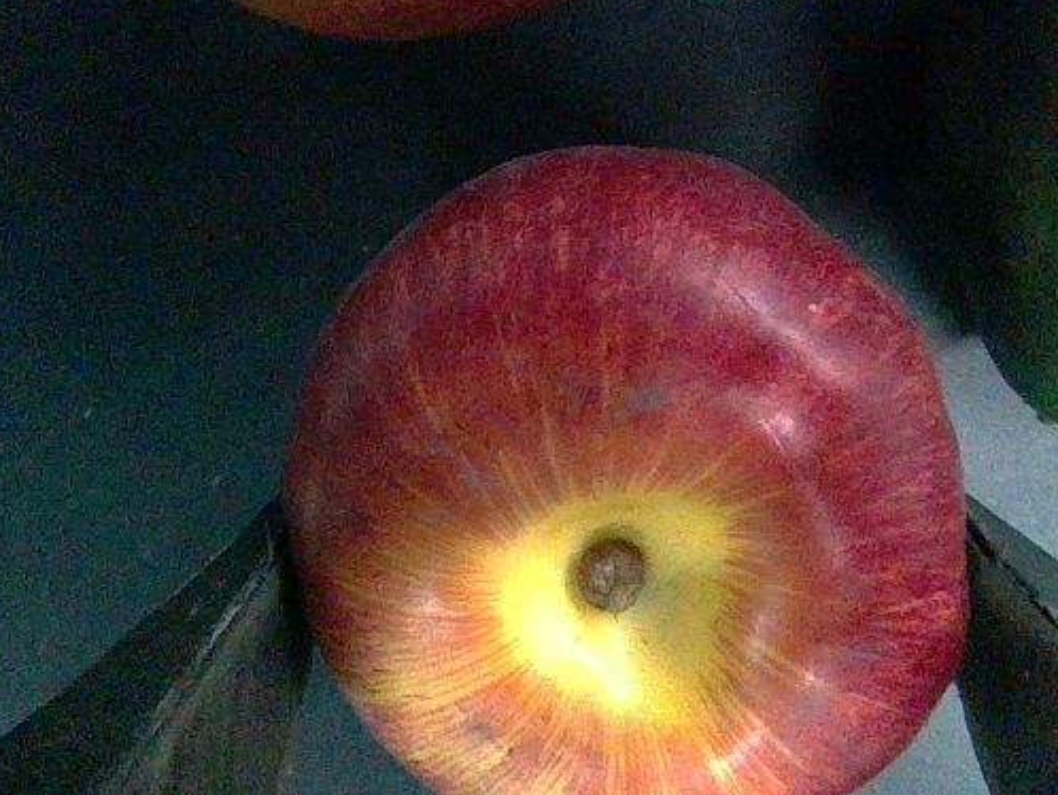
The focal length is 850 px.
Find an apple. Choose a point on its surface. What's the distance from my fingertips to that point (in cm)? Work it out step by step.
Where the fingertips would meet: pixel (623, 517), depth ≈ 10.0 cm
Apple: pixel (625, 475), depth ≈ 7.3 cm
Ahead = object depth − fingertip depth = 7.3 − 10.0 = -2.7 cm
Right of the fingertips ≈ -0.2 cm
Down from the fingertips ≈ -1.0 cm
Total distance = √(ahead² + right² + down²) = √((-2.7)² + (-0.2)² + (-1.0)²) = 2.9 cm
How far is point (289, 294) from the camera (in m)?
0.16
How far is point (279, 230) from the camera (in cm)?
16.2
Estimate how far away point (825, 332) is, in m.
0.07
